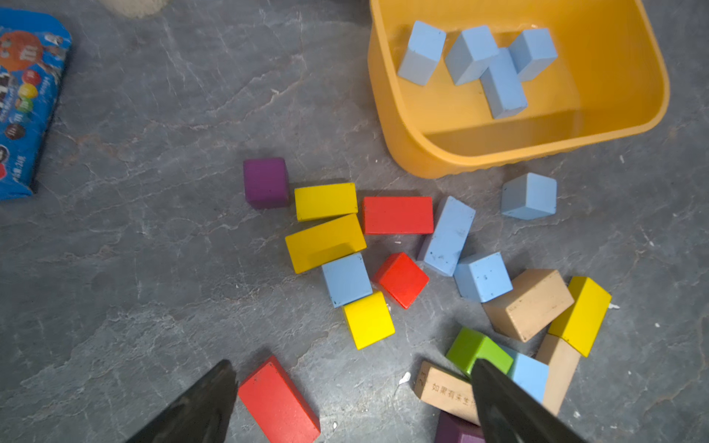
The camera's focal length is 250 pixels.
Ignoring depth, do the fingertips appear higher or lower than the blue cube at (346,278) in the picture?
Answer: Lower.
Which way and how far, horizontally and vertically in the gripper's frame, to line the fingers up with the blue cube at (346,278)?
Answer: 0.4cm to the left / 2.6cm down.
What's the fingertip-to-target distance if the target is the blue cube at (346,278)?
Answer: Approx. 8.4cm.
